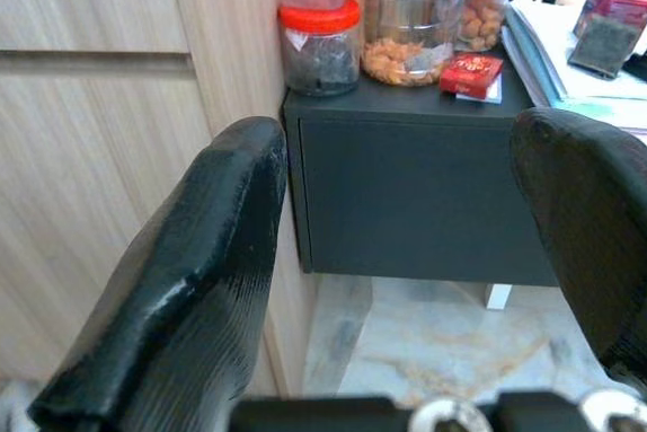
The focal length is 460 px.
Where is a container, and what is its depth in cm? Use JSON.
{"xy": [320, 37], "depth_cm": 54.2}
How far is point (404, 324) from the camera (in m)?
0.92
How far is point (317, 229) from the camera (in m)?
0.70
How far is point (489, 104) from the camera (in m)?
0.58
